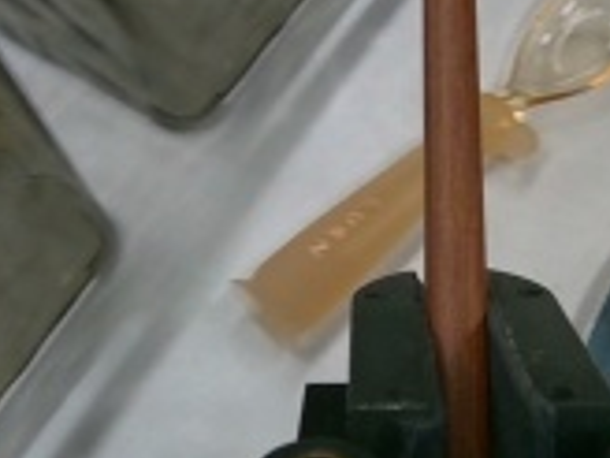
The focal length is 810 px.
What's the depth to the spoon seen at (x=377, y=229)?

Maybe 18 cm.

distance from camera to the spot at (x=195, y=351)?

About 19 cm.

Of the two, the spot at (x=563, y=411) and the spot at (x=496, y=20), which is closest to the camera?

Going with the spot at (x=563, y=411).

Can you tell how much farther the camera is from the spot at (x=563, y=87) than from the spot at (x=27, y=113)?

Something like 5 cm.

What's the depth to the spot at (x=50, y=210)?

Approximately 17 cm.

